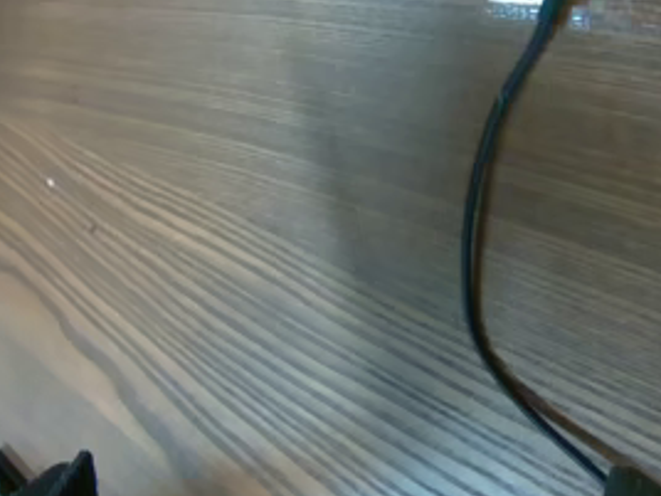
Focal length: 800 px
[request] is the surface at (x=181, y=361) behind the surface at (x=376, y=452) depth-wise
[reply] yes
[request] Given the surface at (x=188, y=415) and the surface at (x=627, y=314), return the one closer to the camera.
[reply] surface at (x=627, y=314)
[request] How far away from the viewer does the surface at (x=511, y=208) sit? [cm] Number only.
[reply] 29.9
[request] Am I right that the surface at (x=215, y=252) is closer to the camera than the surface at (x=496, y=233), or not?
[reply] no
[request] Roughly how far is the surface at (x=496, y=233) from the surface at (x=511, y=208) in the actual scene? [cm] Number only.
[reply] 1.1
